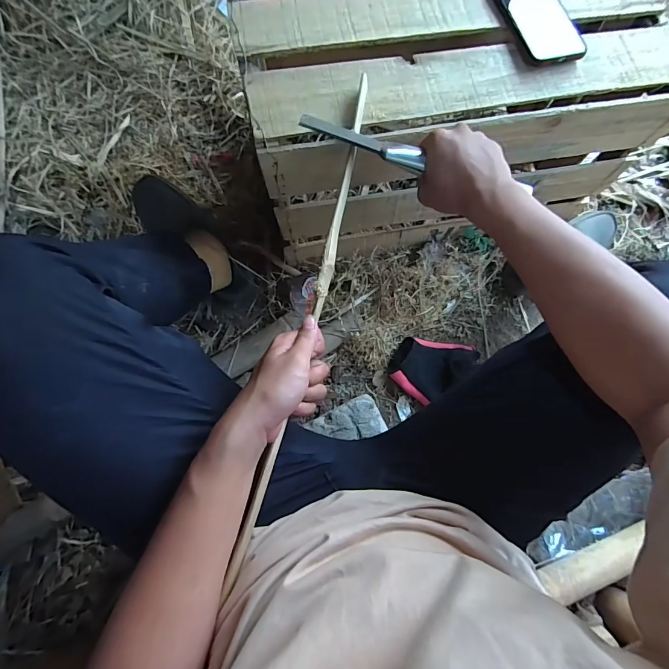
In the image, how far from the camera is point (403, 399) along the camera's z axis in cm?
69.8

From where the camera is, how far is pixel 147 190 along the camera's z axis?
0.704 m

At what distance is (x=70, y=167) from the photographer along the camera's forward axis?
2.536 feet

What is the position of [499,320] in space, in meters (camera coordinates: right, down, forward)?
(0.338, -0.030, 0.742)

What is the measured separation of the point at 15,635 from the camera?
0.601 m

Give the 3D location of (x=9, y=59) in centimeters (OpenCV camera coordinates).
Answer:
(-66.8, -57.5, 83.6)

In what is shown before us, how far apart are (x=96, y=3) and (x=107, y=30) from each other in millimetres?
76

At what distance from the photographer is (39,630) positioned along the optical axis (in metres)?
0.602

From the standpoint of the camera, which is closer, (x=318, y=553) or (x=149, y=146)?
(x=318, y=553)

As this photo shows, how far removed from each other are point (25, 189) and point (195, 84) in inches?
16.31

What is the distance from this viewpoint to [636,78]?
1.481ft

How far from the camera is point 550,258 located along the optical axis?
311mm

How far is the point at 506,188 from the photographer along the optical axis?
351 millimetres

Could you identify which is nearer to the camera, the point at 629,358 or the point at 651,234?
the point at 629,358

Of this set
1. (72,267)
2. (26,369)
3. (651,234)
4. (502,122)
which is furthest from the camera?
(651,234)

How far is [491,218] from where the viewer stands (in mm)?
354

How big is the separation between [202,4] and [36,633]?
4.062 ft

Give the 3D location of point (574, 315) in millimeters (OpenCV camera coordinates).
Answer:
(203, -16, 302)

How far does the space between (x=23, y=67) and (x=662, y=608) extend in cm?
126.6

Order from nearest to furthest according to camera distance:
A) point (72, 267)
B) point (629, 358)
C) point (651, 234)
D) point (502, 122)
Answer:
point (629, 358), point (72, 267), point (502, 122), point (651, 234)

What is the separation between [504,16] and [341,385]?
0.603 meters

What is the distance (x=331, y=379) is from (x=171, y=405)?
39.4 centimetres

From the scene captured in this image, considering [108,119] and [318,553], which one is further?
[108,119]
